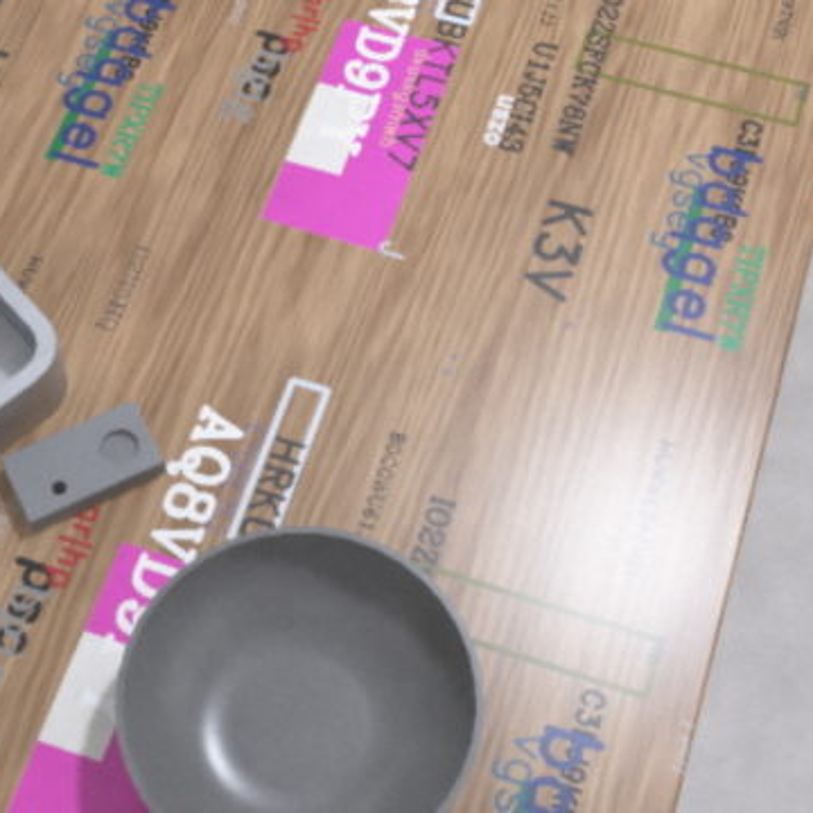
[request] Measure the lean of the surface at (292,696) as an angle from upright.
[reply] 90°.
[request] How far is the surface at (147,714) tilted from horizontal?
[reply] 55°.
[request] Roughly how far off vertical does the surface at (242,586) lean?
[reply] 40°.
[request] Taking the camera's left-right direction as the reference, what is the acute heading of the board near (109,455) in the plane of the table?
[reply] 28°.
